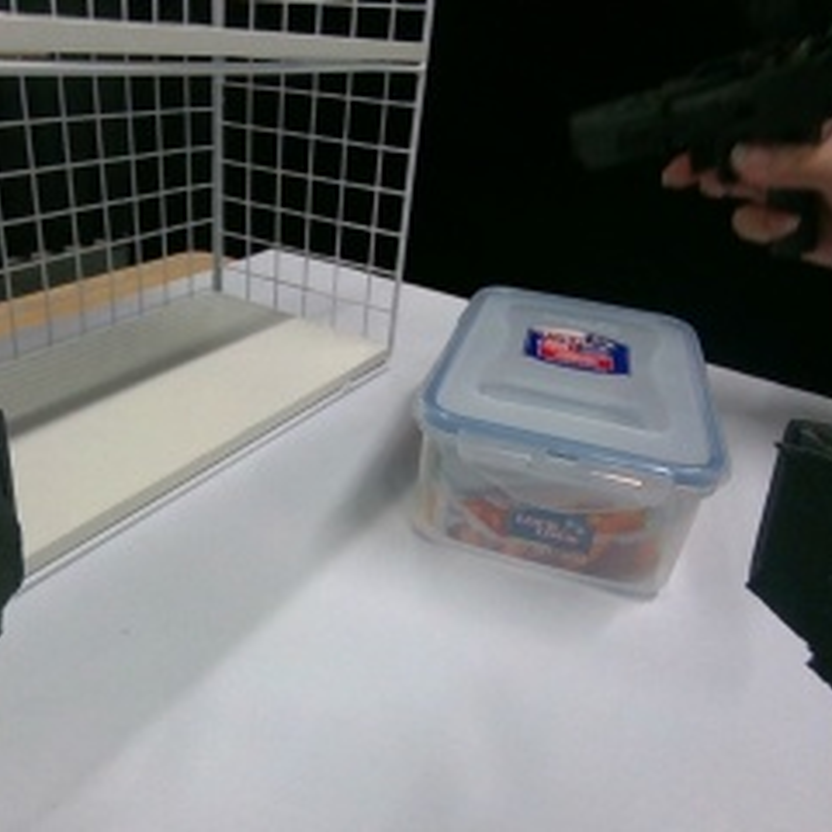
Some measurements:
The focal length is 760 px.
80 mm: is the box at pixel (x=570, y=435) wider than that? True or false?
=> true
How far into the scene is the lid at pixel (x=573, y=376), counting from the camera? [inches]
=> 13.6 in
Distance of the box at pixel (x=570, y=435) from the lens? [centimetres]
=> 29.7 cm
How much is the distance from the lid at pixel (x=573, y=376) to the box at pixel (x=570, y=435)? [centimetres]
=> 5.8 cm
